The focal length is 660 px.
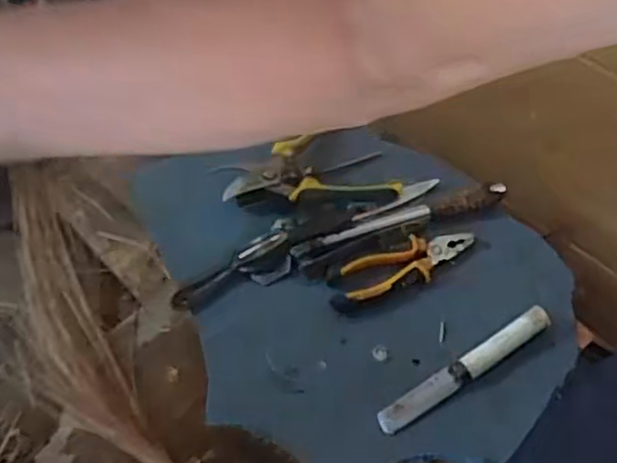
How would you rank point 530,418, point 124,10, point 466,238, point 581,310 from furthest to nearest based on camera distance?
point 581,310 → point 466,238 → point 530,418 → point 124,10

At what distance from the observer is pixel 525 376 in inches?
24.53

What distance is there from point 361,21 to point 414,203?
1.395 ft

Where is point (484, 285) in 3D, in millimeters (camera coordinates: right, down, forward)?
(179, 55, 670)

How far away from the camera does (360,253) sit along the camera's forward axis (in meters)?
0.666

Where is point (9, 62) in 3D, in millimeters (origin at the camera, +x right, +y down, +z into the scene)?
(-125, -70, 280)

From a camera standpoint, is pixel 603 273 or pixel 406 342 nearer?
pixel 406 342

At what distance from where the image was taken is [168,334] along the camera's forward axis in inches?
31.76

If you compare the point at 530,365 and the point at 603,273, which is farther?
the point at 603,273

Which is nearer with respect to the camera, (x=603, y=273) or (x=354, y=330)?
(x=354, y=330)

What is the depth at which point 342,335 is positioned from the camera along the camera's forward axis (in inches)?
25.07

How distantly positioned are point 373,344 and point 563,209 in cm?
27.9

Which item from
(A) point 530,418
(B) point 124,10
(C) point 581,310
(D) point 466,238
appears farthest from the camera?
(C) point 581,310

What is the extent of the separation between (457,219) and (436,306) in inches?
4.09

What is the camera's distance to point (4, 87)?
0.282 m

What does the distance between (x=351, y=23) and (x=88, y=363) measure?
606 mm

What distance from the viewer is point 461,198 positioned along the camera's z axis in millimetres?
696

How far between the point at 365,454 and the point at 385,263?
183 mm

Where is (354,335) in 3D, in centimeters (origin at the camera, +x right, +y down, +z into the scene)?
(4.4, 10.0, 63.8)

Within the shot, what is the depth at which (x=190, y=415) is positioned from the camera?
30.08 inches

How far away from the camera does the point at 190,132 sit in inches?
12.76

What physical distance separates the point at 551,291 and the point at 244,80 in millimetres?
471

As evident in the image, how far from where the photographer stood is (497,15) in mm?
242
